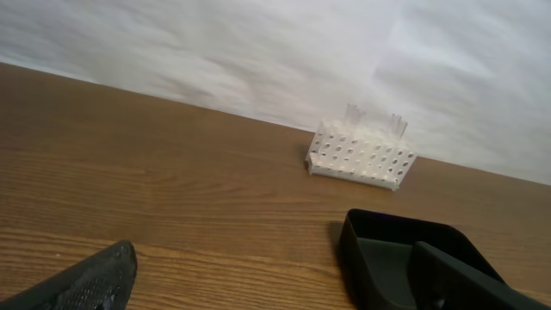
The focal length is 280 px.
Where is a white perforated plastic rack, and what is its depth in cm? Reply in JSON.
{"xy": [360, 153], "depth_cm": 49.5}
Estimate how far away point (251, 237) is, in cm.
34.3
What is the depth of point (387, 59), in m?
0.589
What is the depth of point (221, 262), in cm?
30.1
